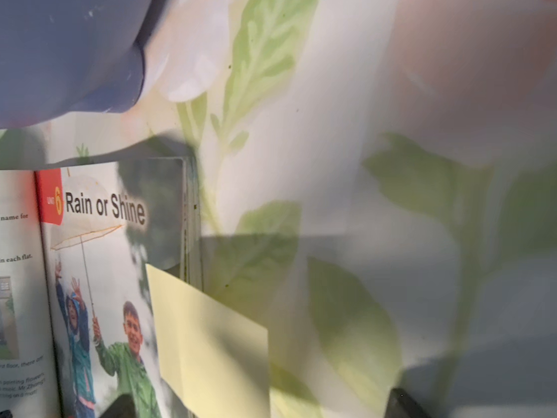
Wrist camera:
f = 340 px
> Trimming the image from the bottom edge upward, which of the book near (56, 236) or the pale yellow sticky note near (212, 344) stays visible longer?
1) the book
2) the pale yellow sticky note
1
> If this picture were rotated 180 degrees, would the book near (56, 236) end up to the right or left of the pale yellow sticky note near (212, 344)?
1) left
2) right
2
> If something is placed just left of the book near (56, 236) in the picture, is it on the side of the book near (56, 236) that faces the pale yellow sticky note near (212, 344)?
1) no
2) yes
1
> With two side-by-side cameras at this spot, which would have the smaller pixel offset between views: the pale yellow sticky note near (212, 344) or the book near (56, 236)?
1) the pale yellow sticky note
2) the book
2
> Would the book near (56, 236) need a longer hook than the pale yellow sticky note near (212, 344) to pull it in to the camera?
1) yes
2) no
1
